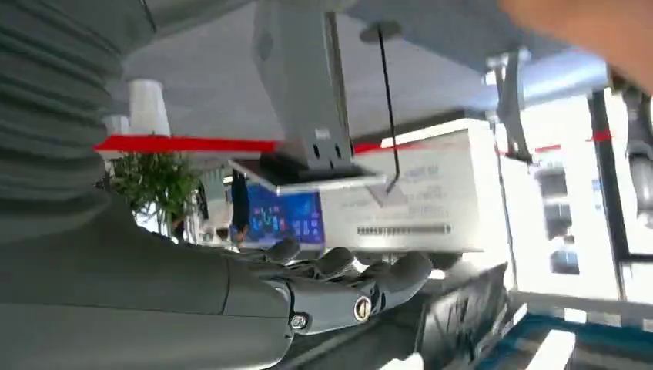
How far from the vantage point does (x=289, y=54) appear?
1.143 meters

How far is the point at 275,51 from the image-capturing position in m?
1.154

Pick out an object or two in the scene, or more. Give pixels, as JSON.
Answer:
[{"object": "green plant", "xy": [154, 181]}]
